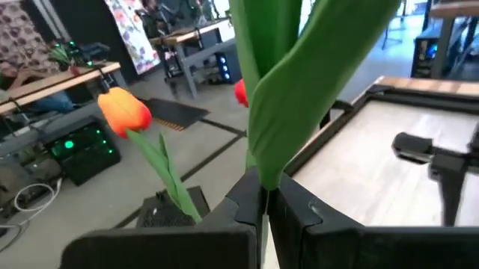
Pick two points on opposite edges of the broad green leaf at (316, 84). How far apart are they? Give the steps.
True span ~ 1.9 cm
Edge pixels: (281, 60), (336, 97)
Span in the image = sqrt((336 - 281)**2 + (97 - 60)**2) = 66 px
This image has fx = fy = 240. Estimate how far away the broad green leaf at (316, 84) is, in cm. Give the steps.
Depth = focal length * true span / span in the image = 240 * 1.9 / 66 = 6.9 cm
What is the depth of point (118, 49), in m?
4.239
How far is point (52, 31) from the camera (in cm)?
359.7
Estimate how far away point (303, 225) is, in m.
0.059
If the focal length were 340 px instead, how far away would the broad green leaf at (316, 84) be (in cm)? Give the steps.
Depth = focal length * true span / span in the image = 340 * 1.9 / 66 = 9.8 cm
